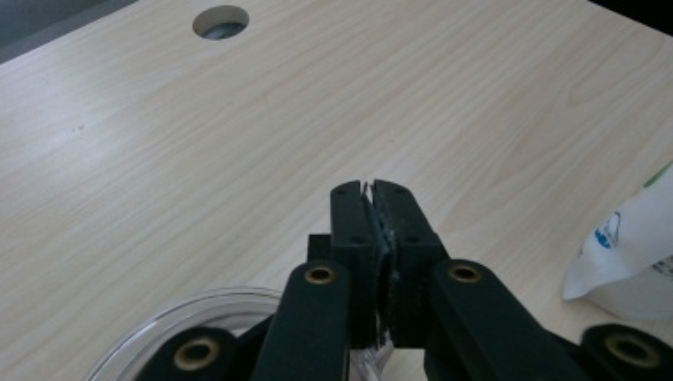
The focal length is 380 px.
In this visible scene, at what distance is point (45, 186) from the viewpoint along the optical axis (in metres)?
0.243

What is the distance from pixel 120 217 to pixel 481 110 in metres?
0.244

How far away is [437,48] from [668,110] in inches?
6.54

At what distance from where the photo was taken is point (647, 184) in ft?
0.520

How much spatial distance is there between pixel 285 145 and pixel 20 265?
16.7 cm

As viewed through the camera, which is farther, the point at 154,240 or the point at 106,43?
the point at 106,43

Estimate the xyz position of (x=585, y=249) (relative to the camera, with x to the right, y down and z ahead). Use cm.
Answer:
(12.3, 2.9, 18.8)

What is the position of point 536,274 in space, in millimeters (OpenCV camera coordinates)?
(109, 46, 208)

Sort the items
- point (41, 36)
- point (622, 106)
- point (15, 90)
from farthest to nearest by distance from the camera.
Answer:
point (41, 36)
point (15, 90)
point (622, 106)

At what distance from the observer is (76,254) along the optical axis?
21.9cm

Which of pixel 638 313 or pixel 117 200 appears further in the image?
pixel 117 200

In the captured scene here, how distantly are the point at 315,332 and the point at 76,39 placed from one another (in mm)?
362

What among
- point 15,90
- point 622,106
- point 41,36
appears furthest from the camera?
point 41,36

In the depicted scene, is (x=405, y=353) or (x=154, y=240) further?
(x=154, y=240)

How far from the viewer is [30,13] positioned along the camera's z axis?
0.983 metres

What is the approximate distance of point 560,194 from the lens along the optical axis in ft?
0.762

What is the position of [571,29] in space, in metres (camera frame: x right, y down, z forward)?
(0.191, -0.131, 0.306)

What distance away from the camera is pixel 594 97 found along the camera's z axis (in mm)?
270

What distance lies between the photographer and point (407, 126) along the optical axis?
0.260 m

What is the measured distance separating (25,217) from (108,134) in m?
0.071

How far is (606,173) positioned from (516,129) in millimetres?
60

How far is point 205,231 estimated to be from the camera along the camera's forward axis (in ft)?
0.737

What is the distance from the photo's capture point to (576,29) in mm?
306
